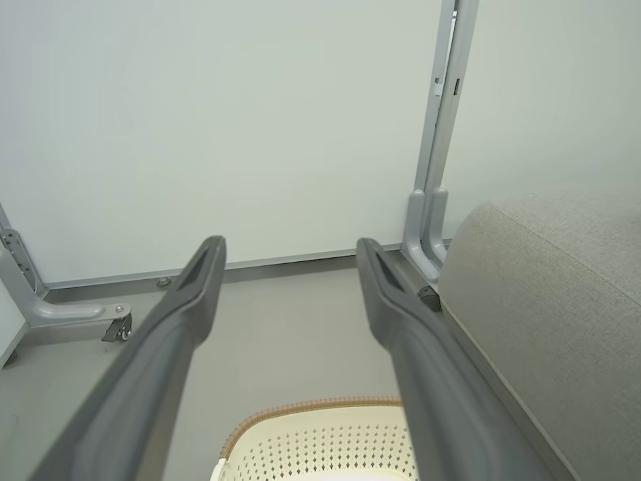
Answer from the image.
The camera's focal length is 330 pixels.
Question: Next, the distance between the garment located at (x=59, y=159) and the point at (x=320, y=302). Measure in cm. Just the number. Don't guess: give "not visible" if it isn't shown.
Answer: not visible

Question: How far off is the point at (x=352, y=103) from whoever took this picture? Measure in cm. Just the number.
Answer: 70.9

Question: distance from camera to the wall located at (x=188, y=134)? Measure in cm. Just the number. Don't guess: give "not visible" if it isn't shown.
Answer: 64.8

